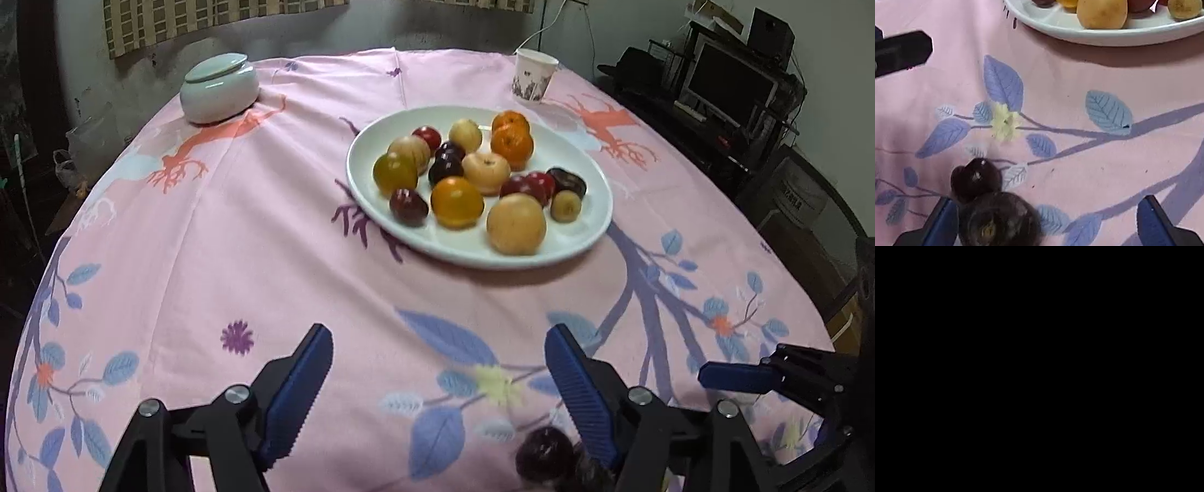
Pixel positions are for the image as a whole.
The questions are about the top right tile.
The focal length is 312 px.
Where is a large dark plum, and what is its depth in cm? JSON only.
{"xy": [1000, 231], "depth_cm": 15.5}
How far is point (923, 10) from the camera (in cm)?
40.5
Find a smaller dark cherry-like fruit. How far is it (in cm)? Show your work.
Pixel: (977, 179)
Endpoints: (951, 188), (1000, 170)
Span in pixels = √((1000 - 951)² + (188 - 170)²) = 52 px
Physical span ≈ 3.3 cm
Distance = focal length × physical span / span in pixels = 312 × 3.3 / 52 = 19.8 cm
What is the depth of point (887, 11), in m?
0.45
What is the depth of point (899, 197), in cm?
21.1
